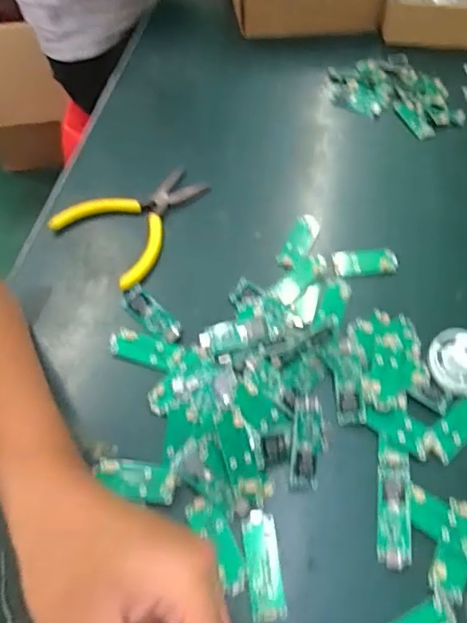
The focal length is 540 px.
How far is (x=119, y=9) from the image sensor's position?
2.320ft

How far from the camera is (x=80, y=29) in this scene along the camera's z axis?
720 millimetres

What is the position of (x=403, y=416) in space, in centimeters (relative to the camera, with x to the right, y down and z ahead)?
(11.4, 6.8, 35.7)

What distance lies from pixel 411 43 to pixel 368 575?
53.1 cm

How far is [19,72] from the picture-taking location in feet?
3.52

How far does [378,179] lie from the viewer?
0.46 meters

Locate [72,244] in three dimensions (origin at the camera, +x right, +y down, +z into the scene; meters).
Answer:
(-0.126, -0.056, 0.443)

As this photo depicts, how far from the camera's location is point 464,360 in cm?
35.3

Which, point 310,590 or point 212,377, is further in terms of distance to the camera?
point 212,377

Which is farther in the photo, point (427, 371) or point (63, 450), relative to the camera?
point (427, 371)

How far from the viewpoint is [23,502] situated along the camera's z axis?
274 millimetres

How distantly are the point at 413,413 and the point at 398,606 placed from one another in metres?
0.11

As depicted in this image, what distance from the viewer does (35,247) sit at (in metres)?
0.44

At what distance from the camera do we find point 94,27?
28.26 inches

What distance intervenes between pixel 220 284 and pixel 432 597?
0.27m

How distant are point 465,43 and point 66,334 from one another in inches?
20.17

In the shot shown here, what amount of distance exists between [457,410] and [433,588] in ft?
0.35

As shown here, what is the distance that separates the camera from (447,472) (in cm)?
33.9

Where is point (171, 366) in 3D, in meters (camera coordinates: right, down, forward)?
(-0.040, 0.036, 0.384)

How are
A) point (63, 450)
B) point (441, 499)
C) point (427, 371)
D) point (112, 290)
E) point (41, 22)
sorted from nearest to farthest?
point (63, 450) < point (441, 499) < point (427, 371) < point (112, 290) < point (41, 22)

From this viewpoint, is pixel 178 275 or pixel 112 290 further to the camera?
pixel 178 275

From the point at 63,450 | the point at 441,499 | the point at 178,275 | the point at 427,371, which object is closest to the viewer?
the point at 63,450

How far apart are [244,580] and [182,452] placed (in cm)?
7.7
